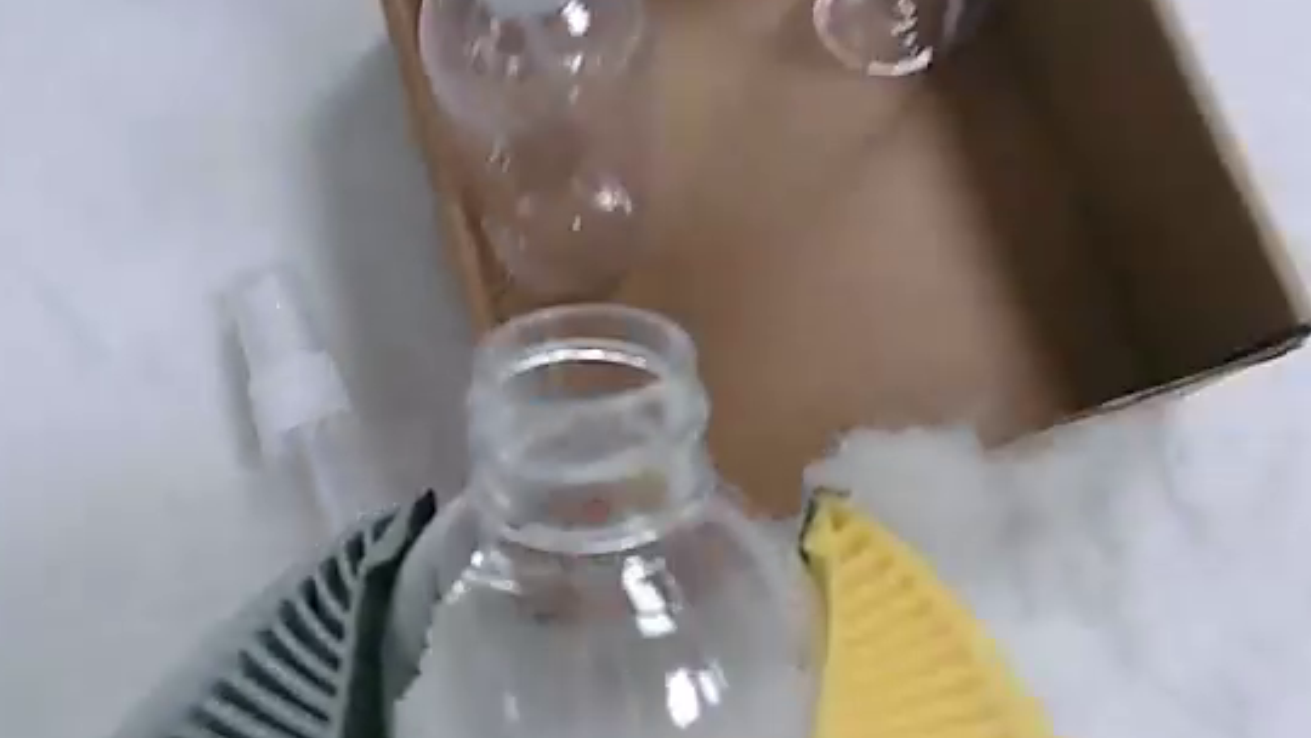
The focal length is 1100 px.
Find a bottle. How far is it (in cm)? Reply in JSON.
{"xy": [605, 632], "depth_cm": 12.0}
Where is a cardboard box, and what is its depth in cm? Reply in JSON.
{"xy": [1016, 239], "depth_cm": 24.9}
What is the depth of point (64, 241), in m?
0.262
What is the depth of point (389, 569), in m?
0.137
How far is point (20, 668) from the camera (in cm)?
24.3
